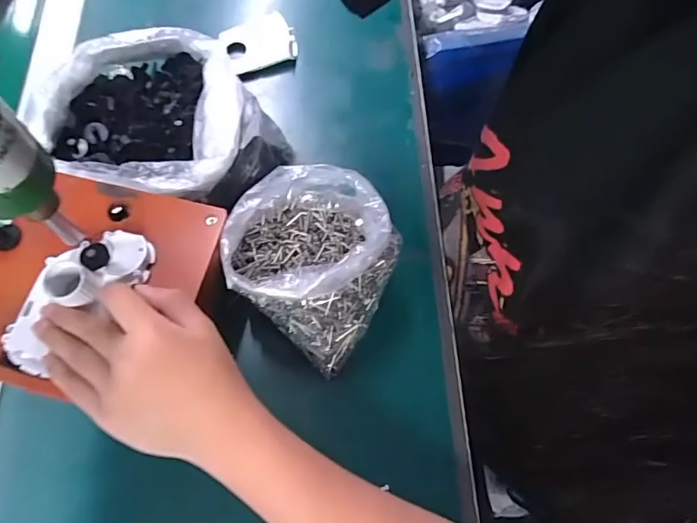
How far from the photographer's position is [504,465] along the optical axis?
27.4 centimetres

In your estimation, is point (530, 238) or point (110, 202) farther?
point (110, 202)

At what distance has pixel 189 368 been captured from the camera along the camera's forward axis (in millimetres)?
275

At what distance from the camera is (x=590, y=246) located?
0.239m

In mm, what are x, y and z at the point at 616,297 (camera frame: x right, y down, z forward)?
(116, 16, 227)

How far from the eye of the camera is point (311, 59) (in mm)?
490

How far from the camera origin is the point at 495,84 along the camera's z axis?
0.791 metres

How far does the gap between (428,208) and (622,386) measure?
0.239 m

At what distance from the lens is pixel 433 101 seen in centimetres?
79.0

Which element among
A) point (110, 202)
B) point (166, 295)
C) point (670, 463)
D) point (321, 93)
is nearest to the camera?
point (670, 463)

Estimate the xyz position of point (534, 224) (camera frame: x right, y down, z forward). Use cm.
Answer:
(9.5, -1.9, 26.4)

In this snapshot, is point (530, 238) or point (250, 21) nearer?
point (530, 238)

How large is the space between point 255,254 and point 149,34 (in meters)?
0.246

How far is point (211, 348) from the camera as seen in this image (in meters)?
0.294

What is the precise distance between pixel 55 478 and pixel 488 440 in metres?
0.307

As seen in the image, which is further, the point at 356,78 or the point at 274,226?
the point at 356,78

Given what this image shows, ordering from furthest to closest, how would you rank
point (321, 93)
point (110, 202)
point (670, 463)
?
point (321, 93), point (110, 202), point (670, 463)

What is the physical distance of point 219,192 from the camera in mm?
408

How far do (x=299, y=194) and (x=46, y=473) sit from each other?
27.8 centimetres

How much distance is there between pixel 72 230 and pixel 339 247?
6.79 inches

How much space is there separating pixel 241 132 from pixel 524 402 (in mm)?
290

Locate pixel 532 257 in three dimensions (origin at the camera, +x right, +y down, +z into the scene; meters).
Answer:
(0.095, -0.002, 0.268)

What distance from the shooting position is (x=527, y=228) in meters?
0.269
